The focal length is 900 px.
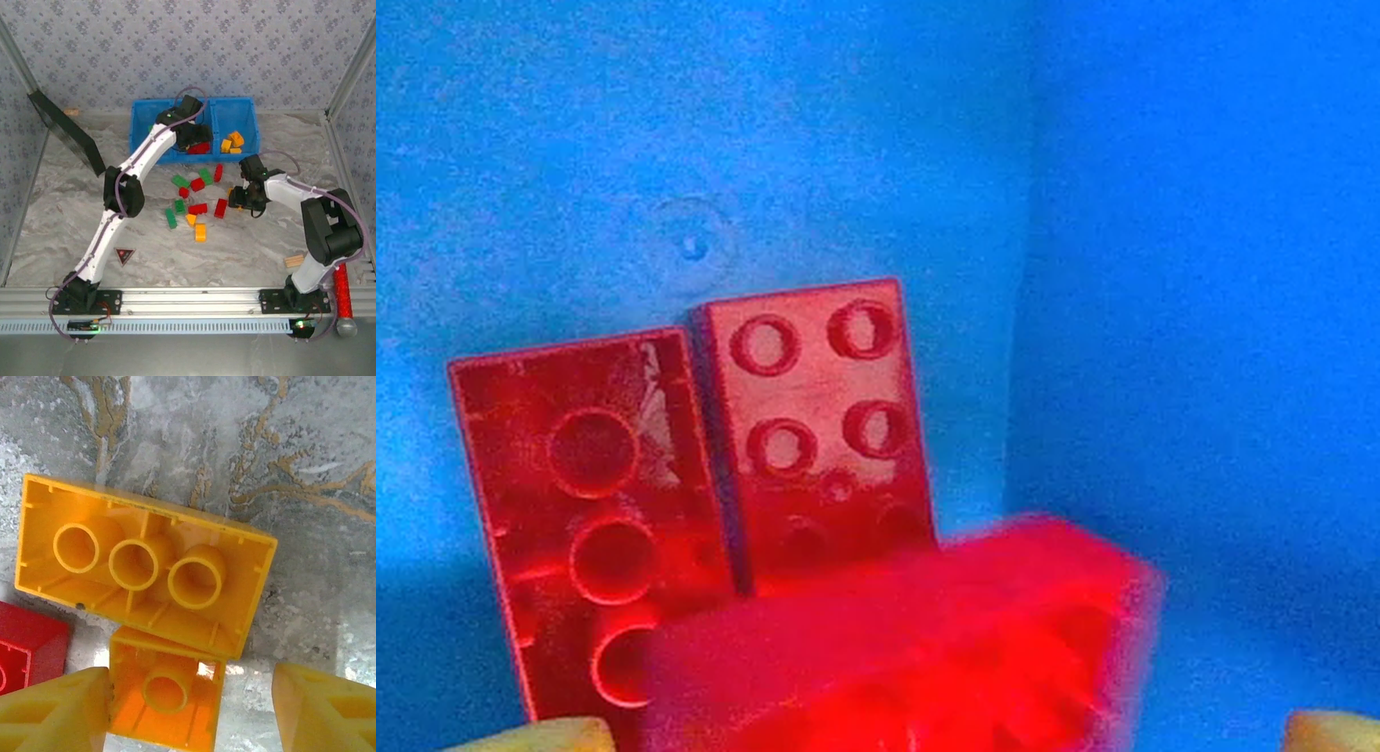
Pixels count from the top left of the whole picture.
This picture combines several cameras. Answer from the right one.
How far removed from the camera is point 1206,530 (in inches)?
4.89

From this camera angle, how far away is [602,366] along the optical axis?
12.7 centimetres

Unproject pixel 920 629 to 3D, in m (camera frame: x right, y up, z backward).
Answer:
(0.005, -0.030, -0.104)

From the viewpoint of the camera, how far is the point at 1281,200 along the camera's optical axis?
0.116 meters

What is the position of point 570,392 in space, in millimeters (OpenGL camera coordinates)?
(-42, -2, -126)

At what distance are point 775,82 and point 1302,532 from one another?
0.110 metres

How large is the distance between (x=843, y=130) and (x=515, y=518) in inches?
3.34

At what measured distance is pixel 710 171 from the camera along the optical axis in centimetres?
15.3

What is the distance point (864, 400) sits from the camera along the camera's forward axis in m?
0.140

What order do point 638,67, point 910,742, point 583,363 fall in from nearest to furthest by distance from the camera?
point 910,742, point 583,363, point 638,67

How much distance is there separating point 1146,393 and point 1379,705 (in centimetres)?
5.7

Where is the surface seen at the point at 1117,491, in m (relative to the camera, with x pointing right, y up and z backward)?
(0.039, -0.019, -0.143)

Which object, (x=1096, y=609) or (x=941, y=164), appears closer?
(x=1096, y=609)

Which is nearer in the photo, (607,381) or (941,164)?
(607,381)

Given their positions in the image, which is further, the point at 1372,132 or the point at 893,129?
the point at 893,129

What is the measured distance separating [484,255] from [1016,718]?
10.4 cm

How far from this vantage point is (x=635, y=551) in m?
0.128

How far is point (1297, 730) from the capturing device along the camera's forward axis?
8.4 centimetres

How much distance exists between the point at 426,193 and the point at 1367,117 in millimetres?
130

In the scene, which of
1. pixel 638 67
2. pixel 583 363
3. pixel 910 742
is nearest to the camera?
pixel 910 742

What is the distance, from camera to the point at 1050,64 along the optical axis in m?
0.169

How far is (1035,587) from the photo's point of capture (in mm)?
112

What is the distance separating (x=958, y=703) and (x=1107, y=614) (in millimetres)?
24
